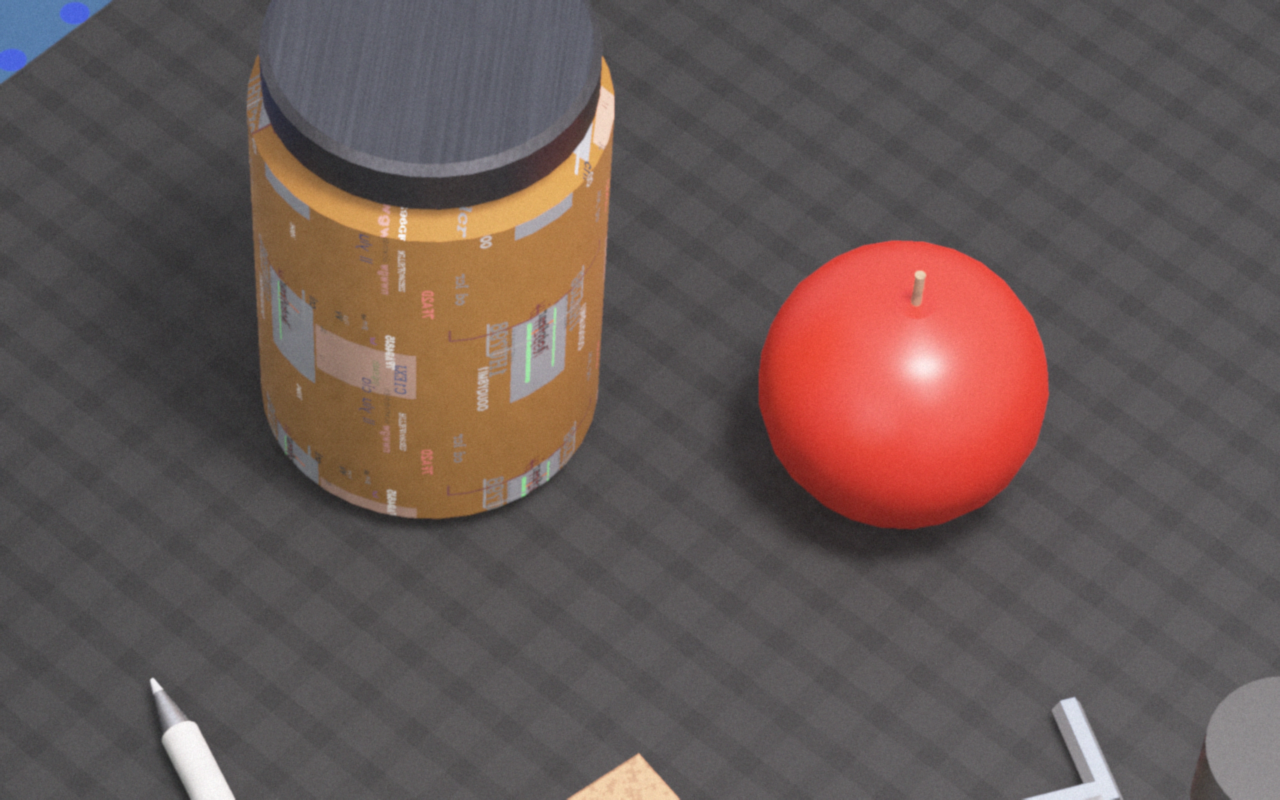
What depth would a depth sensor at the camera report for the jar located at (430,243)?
About 0.881 m.
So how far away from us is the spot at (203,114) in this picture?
About 1.045 m.
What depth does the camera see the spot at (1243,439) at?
About 0.997 m.
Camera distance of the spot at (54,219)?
About 1.022 m.
